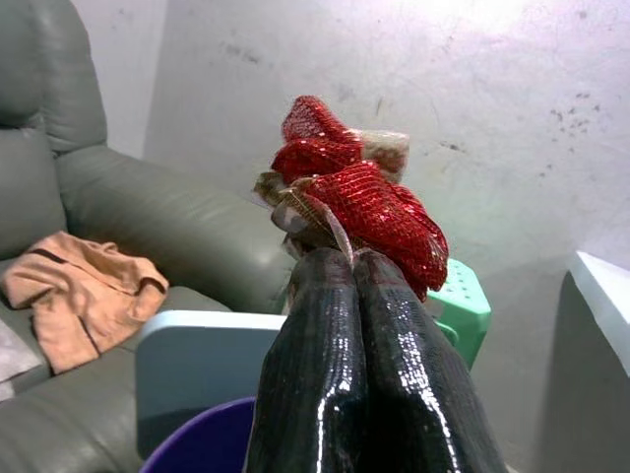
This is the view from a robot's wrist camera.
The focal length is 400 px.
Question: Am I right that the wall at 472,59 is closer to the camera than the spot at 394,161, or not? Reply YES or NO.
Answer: NO

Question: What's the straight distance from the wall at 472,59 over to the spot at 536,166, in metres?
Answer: 0.297

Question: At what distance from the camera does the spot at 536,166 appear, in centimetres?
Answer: 93.7

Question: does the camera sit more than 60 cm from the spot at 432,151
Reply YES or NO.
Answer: YES

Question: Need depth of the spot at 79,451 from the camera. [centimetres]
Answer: 44.7

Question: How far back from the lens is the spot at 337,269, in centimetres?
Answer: 9.0

